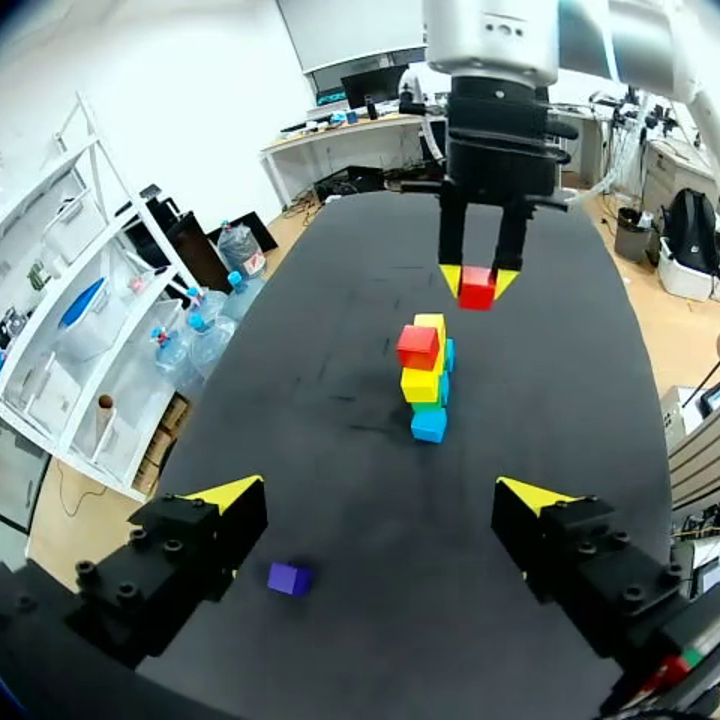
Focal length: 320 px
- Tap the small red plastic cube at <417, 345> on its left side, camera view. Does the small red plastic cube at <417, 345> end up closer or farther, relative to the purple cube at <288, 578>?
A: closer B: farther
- B
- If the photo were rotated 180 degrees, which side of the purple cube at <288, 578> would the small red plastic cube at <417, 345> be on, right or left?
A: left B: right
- A
